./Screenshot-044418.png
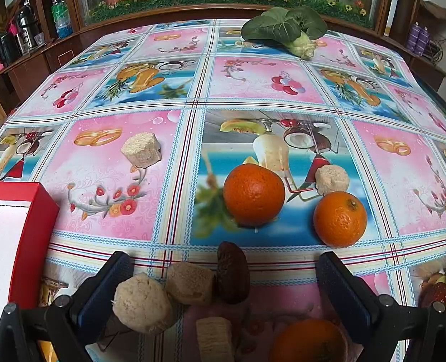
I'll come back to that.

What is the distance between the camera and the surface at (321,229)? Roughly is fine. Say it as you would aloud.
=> eleven centimetres
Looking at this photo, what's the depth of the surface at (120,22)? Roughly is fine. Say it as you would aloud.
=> eighty-seven centimetres
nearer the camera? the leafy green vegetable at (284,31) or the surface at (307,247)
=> the surface at (307,247)
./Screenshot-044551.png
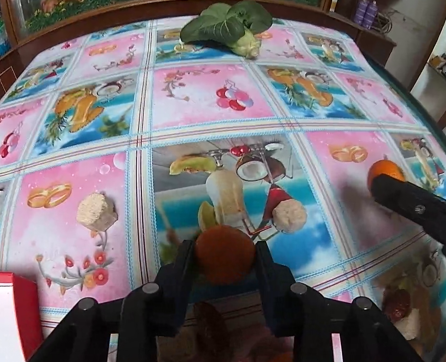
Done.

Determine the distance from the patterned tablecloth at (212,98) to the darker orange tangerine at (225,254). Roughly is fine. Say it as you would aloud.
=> eighteen centimetres
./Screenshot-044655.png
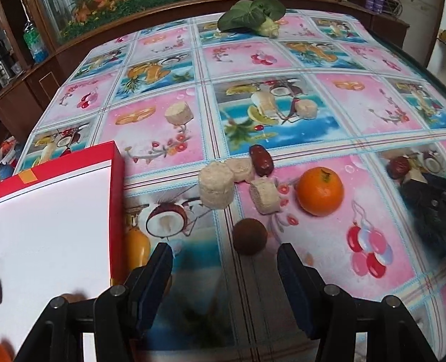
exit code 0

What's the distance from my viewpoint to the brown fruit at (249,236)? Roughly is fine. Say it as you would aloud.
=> thirteen centimetres
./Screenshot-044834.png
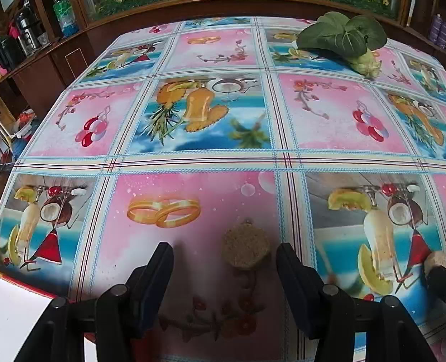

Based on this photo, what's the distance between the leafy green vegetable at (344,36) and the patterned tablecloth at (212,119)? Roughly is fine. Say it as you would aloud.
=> twenty-three centimetres
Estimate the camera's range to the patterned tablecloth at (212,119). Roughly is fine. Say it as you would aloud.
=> nineteen centimetres
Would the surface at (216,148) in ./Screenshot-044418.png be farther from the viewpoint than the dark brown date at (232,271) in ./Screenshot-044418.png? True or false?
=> true
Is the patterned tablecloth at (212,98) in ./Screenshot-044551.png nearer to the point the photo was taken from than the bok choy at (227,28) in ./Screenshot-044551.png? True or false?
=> true
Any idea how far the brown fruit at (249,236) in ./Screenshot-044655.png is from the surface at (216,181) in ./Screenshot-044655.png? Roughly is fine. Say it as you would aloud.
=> four centimetres
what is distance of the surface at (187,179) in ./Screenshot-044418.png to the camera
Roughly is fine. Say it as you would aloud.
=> fifteen centimetres
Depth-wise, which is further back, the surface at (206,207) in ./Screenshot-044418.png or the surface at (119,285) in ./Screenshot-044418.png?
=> the surface at (206,207) in ./Screenshot-044418.png
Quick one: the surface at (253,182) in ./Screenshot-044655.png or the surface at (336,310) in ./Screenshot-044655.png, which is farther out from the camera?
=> the surface at (253,182) in ./Screenshot-044655.png
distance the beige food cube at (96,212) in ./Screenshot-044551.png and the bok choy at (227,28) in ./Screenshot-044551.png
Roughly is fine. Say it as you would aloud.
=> twenty-nine centimetres
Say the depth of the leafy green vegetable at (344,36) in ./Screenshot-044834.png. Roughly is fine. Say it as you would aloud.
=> twenty-two centimetres
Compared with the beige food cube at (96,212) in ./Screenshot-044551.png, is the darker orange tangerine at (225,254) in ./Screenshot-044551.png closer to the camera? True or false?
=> true
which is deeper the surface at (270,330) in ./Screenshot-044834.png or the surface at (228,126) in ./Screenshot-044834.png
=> the surface at (228,126) in ./Screenshot-044834.png
